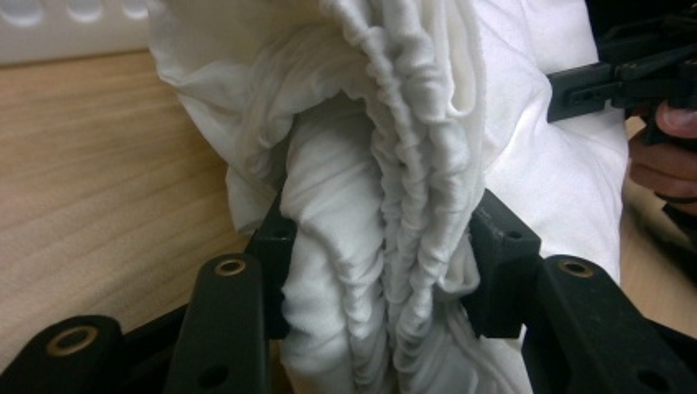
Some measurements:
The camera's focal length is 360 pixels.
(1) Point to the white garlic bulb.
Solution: Not found
(2) Depth reading at the spot at (x=400, y=294)? A rough figure will do.
Solution: 81 mm
(3) Point to the cloth.
Solution: (x=385, y=247)
